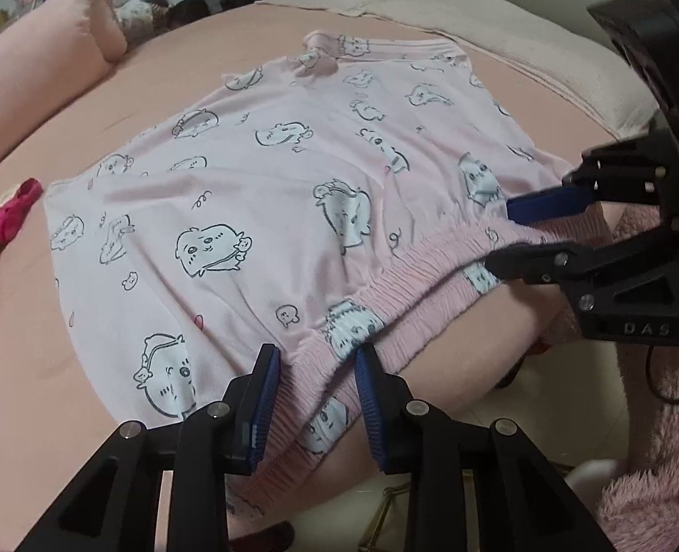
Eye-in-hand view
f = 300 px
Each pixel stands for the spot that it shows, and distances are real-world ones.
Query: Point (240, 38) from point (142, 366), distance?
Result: approximately 0.653 m
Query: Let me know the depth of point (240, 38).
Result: approximately 0.456 m
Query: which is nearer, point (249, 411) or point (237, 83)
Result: point (249, 411)
